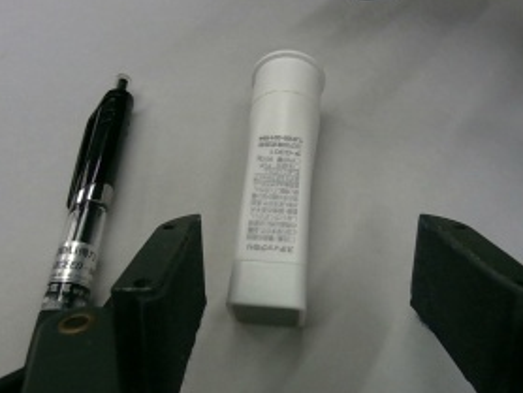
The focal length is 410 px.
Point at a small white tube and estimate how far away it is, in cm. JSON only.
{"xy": [266, 301], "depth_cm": 10.1}
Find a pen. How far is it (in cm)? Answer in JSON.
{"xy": [66, 296], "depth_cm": 11.4}
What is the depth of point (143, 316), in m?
0.067
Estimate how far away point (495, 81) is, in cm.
17.2
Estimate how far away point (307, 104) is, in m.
0.133
